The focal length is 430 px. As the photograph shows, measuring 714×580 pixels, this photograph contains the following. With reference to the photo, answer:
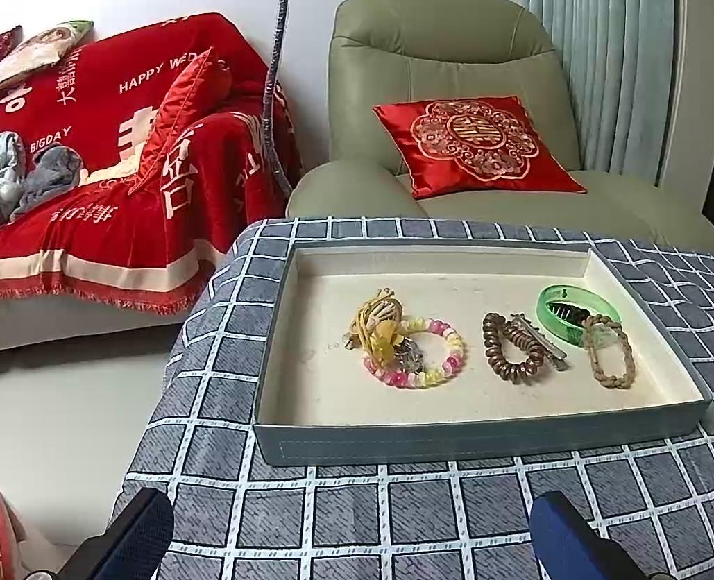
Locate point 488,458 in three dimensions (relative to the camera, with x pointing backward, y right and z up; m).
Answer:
(-0.220, 0.075, -0.092)

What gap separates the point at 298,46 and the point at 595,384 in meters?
1.602

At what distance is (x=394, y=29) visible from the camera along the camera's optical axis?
1116 millimetres

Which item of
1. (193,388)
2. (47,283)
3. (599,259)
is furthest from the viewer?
(47,283)

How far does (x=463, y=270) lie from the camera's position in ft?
1.278

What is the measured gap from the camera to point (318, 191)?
779 mm

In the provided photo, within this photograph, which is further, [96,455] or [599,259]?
[96,455]

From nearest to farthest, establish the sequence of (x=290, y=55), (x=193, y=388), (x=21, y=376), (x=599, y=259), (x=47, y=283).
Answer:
(x=193, y=388) < (x=599, y=259) < (x=47, y=283) < (x=21, y=376) < (x=290, y=55)

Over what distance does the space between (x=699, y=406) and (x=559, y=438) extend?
0.352 ft

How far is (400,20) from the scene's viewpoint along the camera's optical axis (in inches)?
43.63

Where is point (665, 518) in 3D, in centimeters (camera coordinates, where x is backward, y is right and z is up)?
(-17.1, 17.9, -12.0)

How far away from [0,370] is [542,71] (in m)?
2.065

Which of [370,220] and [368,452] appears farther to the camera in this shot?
[370,220]

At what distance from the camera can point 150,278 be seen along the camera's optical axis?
2.909 ft

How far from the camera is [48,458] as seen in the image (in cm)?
83.2

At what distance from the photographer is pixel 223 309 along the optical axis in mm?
345

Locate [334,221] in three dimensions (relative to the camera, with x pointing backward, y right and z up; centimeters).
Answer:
(-50.0, -2.6, 8.1)

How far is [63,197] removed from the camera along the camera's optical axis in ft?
3.436

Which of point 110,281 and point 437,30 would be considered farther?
point 437,30

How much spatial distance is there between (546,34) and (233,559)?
63.30 inches

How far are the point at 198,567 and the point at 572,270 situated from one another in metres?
0.399

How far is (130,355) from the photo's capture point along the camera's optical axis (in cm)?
114.2

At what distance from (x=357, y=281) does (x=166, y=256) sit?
2.117 feet
